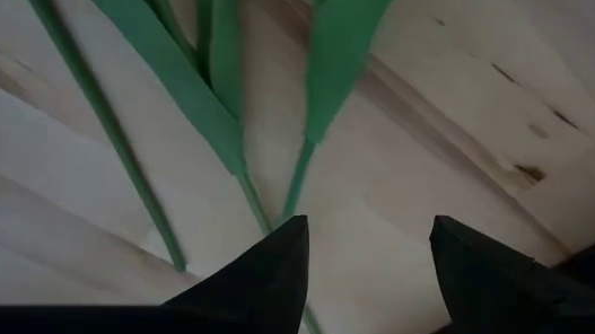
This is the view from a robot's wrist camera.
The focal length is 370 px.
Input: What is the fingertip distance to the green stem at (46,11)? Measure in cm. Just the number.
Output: 12.5
